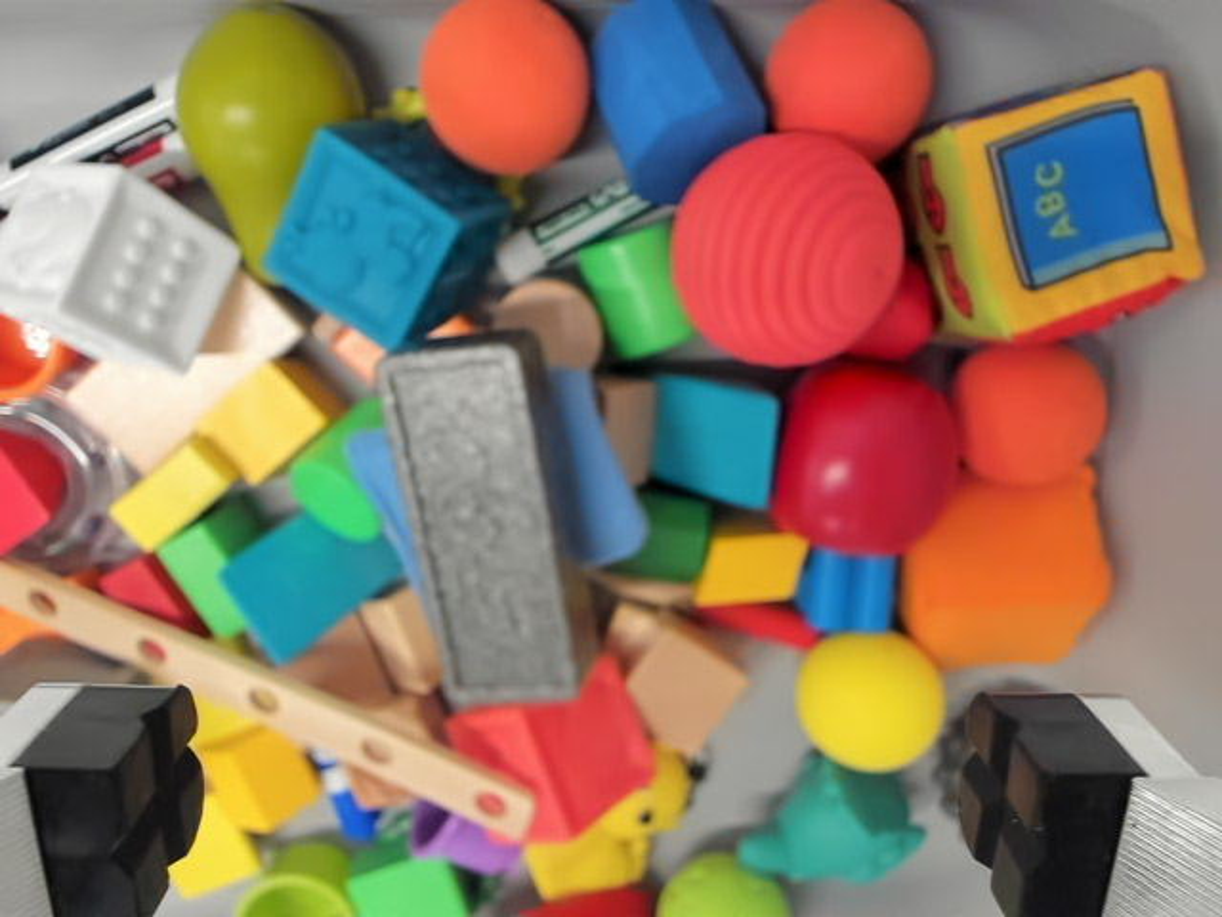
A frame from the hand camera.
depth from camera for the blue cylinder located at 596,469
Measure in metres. 0.339
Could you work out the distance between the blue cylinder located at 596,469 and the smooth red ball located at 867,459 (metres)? 0.103
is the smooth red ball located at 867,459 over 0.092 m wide Nope
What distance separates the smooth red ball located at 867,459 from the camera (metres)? 0.361
